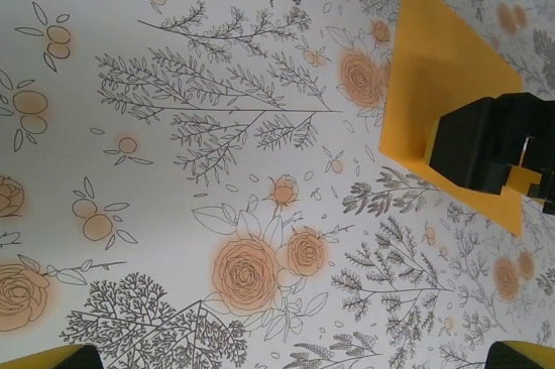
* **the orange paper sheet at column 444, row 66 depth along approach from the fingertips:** 31.6 cm
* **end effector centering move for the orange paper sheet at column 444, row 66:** right 14.4 cm / up 4.0 cm
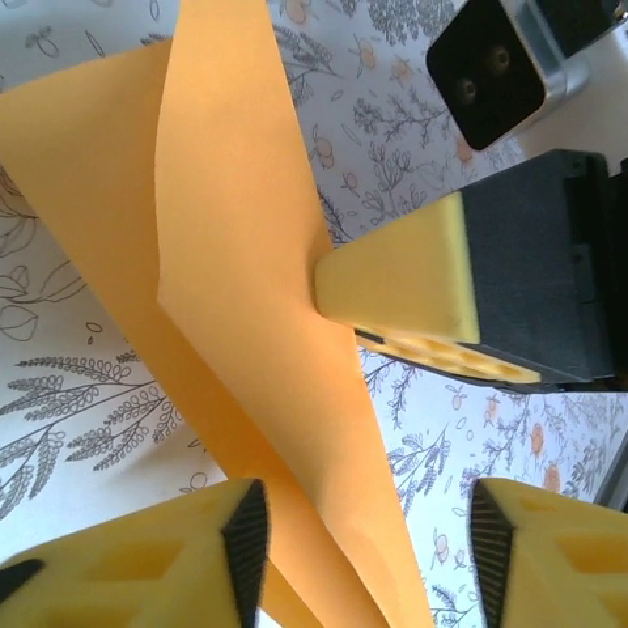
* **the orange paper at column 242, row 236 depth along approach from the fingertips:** 4.2 cm
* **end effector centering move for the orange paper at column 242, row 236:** left 2.8 cm / up 3.7 cm
